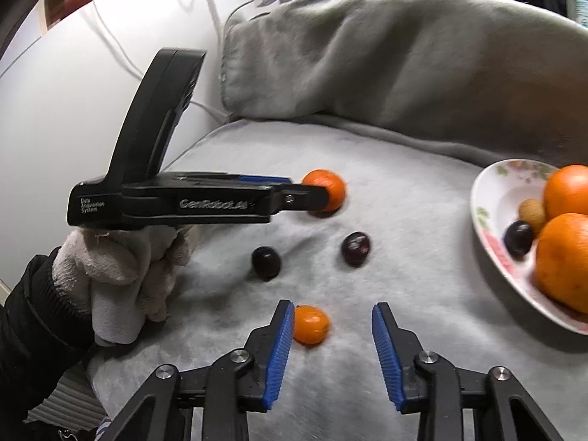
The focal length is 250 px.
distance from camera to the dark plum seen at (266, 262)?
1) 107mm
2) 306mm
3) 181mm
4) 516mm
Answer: 3) 181mm
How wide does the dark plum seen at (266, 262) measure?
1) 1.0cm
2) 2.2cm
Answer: 2) 2.2cm
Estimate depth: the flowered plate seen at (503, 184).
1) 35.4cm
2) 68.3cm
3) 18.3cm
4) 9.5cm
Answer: 3) 18.3cm
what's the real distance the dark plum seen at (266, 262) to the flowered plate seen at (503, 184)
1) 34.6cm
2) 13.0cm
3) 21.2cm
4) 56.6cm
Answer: 3) 21.2cm
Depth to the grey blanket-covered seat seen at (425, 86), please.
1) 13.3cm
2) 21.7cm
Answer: 2) 21.7cm
